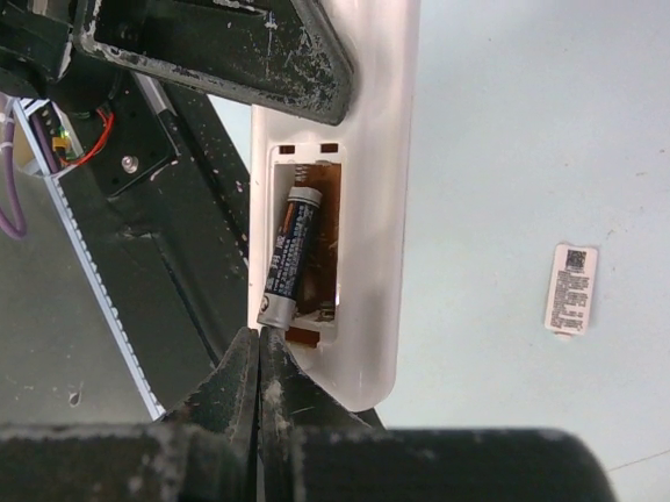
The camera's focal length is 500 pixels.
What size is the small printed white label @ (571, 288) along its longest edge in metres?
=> ~0.06 m.
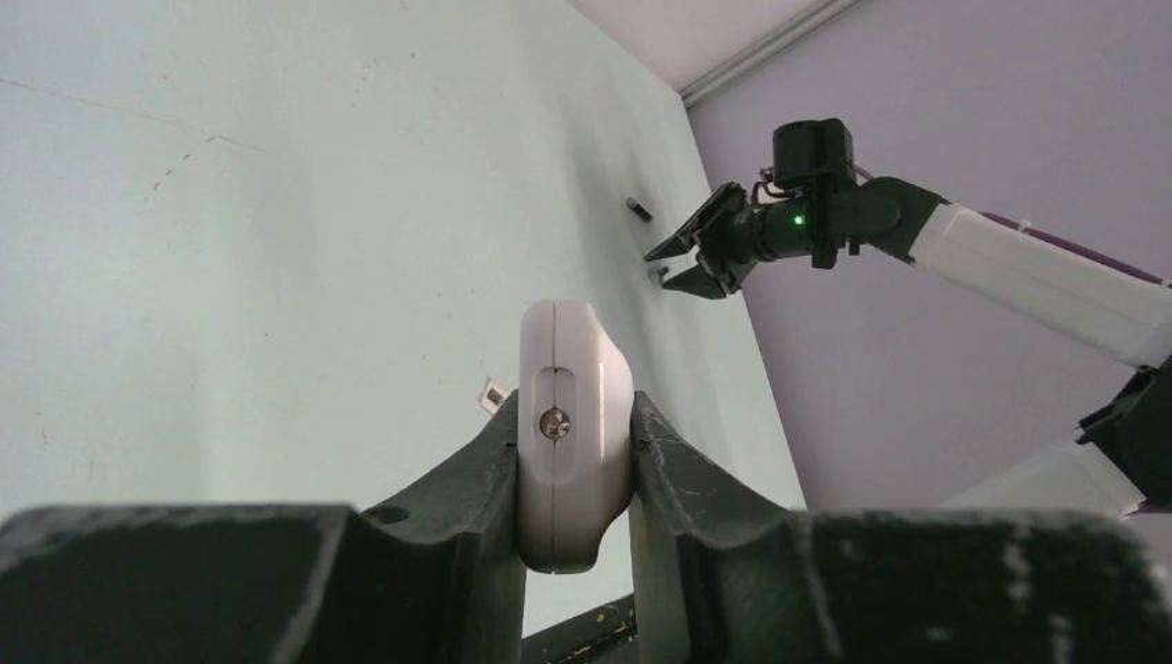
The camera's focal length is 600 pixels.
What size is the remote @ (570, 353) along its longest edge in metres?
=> ~0.05 m.
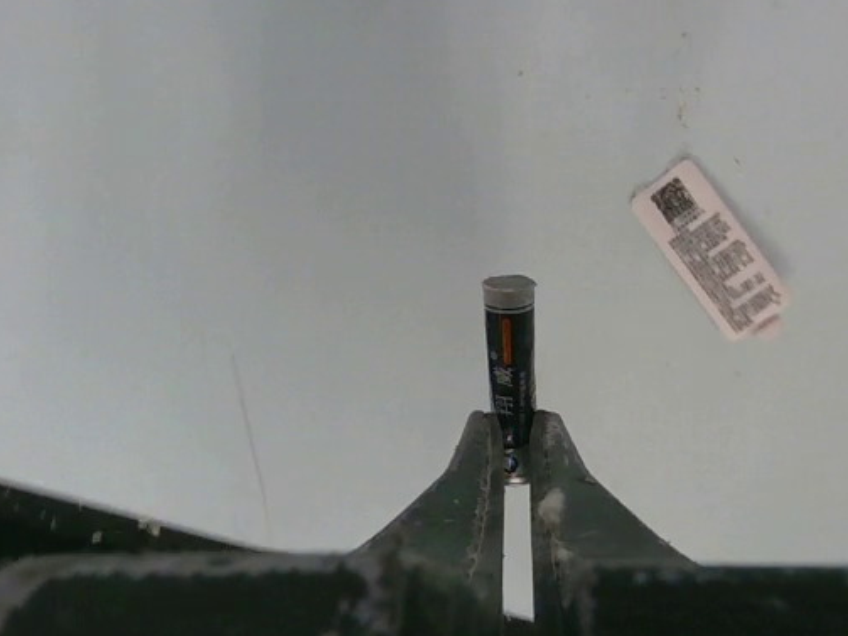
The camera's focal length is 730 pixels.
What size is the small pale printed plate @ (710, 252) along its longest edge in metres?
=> ~0.06 m.
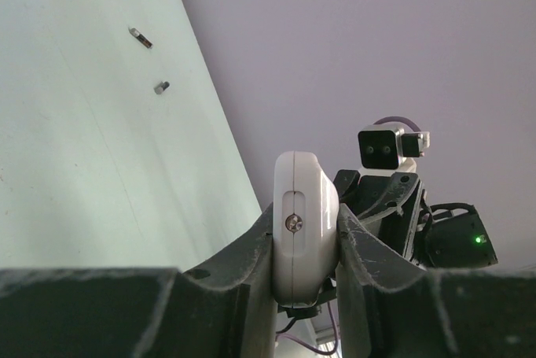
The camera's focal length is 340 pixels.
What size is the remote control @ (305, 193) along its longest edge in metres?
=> ~0.05 m.
